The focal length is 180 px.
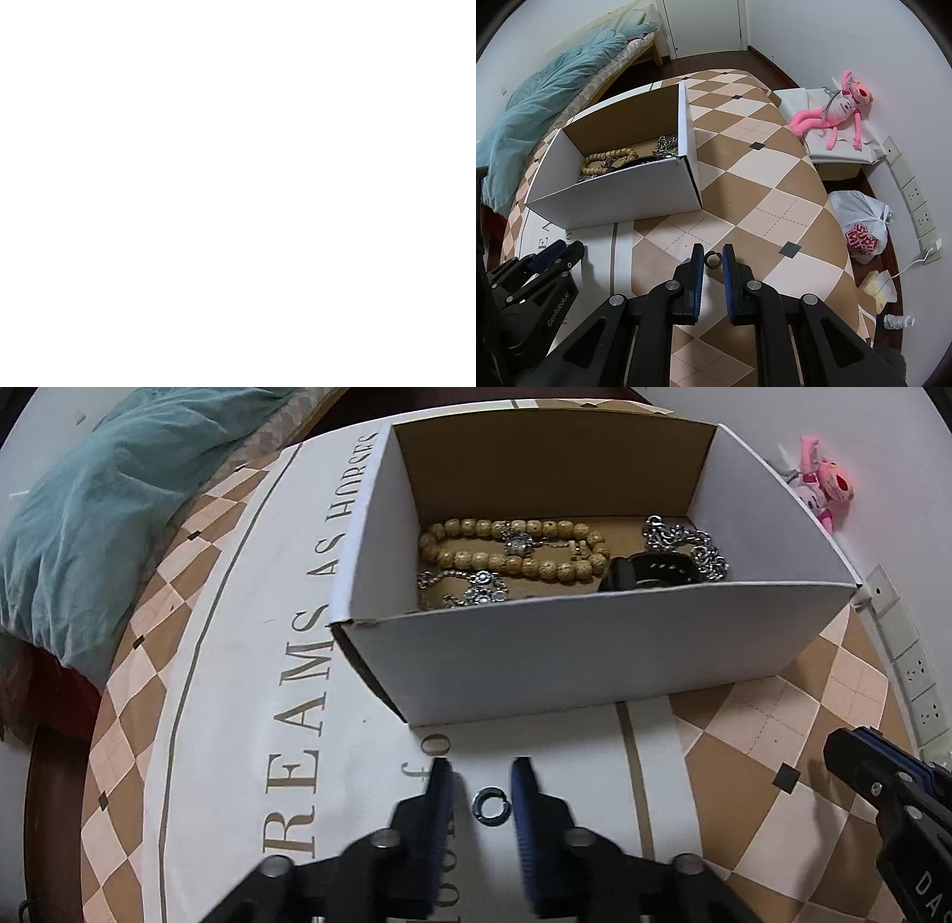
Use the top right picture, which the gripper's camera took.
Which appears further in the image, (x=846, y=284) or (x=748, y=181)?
(x=748, y=181)

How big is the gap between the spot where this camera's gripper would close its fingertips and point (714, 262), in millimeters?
15

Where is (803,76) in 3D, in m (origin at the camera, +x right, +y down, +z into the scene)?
(0.563, -0.781, 0.837)

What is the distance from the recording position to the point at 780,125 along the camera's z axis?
0.211 m

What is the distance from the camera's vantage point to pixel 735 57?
149.2 cm

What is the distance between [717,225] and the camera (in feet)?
0.520

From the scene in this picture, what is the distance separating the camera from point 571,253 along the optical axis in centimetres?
13.1

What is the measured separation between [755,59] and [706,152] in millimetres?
1901

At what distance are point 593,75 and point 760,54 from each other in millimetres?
1637

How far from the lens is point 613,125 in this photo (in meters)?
0.193

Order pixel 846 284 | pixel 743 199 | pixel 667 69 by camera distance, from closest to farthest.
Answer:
pixel 846 284
pixel 743 199
pixel 667 69

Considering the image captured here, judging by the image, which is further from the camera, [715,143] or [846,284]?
[715,143]

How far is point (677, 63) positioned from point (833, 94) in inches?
67.91

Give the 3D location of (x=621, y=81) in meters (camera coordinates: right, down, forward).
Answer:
(-1.021, -1.363, 1.539)

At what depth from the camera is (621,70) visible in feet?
2.588

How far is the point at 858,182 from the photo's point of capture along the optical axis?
58.3 centimetres

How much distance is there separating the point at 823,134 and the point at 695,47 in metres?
1.968

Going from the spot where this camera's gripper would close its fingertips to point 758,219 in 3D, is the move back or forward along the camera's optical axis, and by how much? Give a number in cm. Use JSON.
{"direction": "forward", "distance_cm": 2.6}

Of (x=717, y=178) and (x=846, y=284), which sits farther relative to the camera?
(x=717, y=178)

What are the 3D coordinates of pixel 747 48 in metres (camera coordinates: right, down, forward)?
(0.431, -1.866, 1.618)

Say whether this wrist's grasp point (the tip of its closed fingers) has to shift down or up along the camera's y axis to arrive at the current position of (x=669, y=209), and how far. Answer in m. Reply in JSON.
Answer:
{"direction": "up", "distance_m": 0.031}

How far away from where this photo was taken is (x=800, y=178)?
0.167 meters

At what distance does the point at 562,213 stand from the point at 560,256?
4.5cm

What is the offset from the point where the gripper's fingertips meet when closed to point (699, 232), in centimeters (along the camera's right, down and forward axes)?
(-1.2, -1.1, 2.8)

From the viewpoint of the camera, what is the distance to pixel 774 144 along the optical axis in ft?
0.641

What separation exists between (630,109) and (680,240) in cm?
15.9

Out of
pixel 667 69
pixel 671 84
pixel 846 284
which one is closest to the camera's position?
pixel 846 284
